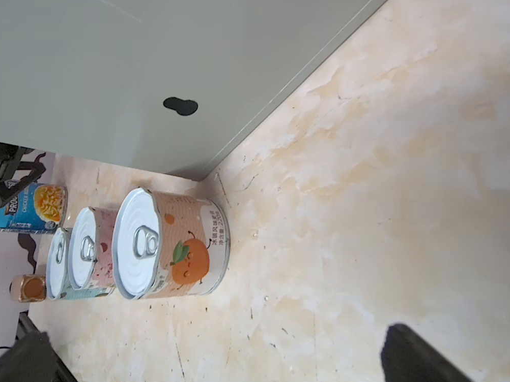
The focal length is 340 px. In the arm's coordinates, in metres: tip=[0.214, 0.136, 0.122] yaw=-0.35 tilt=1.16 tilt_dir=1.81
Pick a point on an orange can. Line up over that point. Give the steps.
Orange can: pixel (170, 243)
Going straight down, the gripper lands at: (401, 325)
Error right in the image ≈ -0.117 m
Error up in the image ≈ 0.044 m
Image right, in the arm's axes = (cos(yaw), sin(yaw)) = (cos(-0.35), sin(-0.35)) = (0.939, -0.343)
Image up, in the arm's axes = (-sin(yaw), cos(yaw)) = (0.343, 0.939)
Move = error right × image right + error up × image up = -0.117 × (0.939, -0.343) + 0.044 × (0.343, 0.939) = (-0.095, 0.081) m
Goal = tip + move = (0.214, 0.136) + (-0.095, 0.081) = (0.119, 0.217) m
Length of the move = √((-0.095)² + 0.081²) = 0.125 m
Already lined up (within 0.02 m)? 0.125 ≥ 0.02, so no
